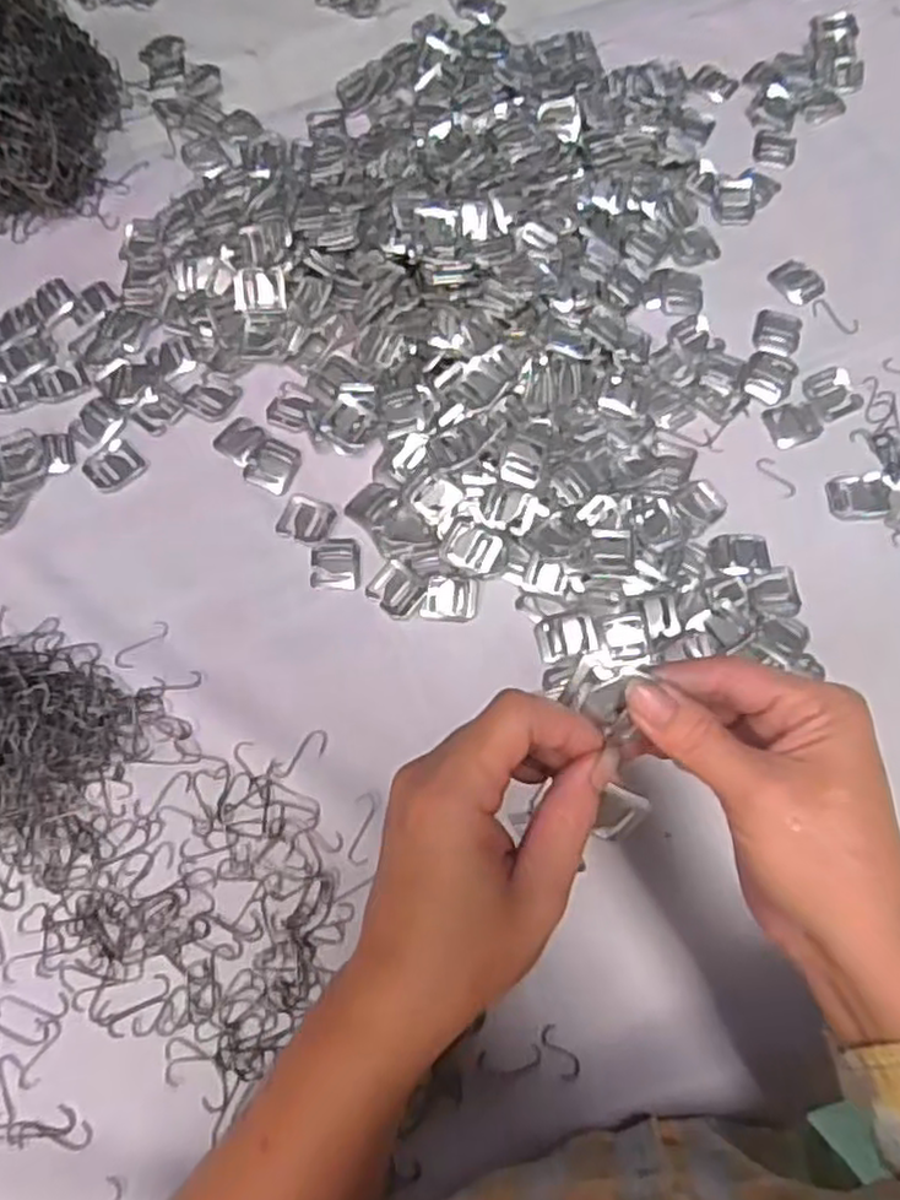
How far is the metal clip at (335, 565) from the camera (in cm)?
53.3
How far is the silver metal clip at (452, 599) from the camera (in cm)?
52.4
